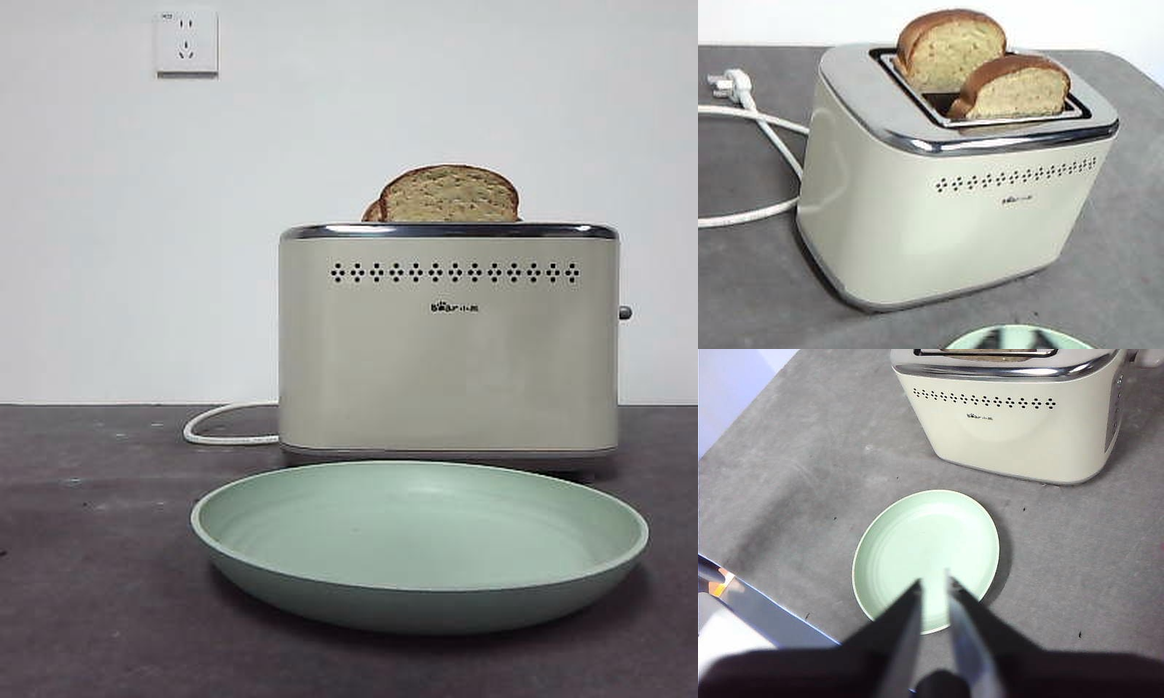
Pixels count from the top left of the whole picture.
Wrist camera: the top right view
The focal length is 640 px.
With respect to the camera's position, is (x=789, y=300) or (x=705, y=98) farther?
(x=705, y=98)

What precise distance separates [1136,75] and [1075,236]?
575 millimetres

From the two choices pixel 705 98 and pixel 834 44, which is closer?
pixel 705 98

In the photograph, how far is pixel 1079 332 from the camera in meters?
0.58

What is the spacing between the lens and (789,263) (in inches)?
22.80

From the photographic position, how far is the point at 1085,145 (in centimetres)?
52.6

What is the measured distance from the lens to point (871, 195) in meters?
0.47

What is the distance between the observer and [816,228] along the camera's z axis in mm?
549

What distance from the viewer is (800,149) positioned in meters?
0.73

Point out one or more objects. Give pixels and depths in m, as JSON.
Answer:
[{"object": "bread", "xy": [1012, 92], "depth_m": 0.486}, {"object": "toaster", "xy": [949, 185], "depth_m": 0.470}]

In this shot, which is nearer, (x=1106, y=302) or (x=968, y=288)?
(x=968, y=288)

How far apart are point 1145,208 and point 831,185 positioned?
451 millimetres

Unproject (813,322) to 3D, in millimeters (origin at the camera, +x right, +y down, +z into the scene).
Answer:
(-94, 120, 529)

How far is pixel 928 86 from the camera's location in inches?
20.58

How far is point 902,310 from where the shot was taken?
1.827ft

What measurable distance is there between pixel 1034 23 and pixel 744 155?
61.8 centimetres

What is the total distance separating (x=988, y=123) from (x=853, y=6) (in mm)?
520

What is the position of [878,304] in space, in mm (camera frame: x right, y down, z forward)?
(-43, 107, 532)
